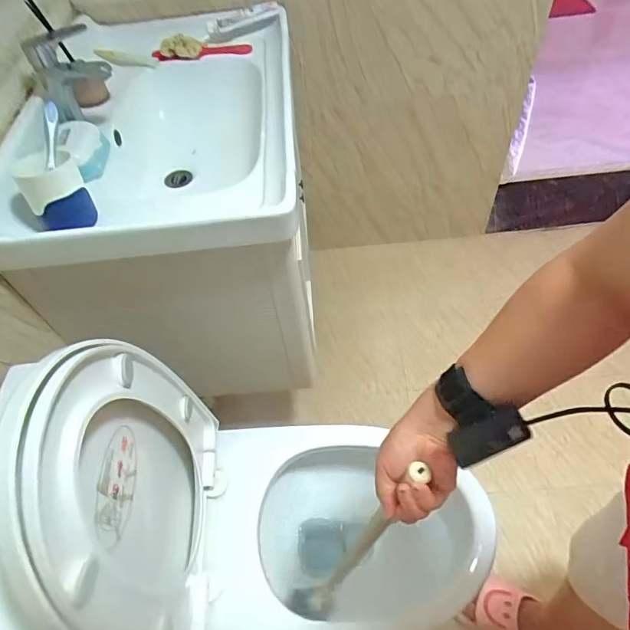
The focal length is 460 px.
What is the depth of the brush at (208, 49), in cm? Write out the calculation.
Edges: (152, 52), (252, 48)
Actual size parallel to the image plane: about 23.4 cm
Size in pixels = sqrt((252 - 152)^2 + (52 - 48)^2) = 100 px
Depth = focal length * actual size / size in pixels = 460 * 23.4 / 100 = 107.6 cm
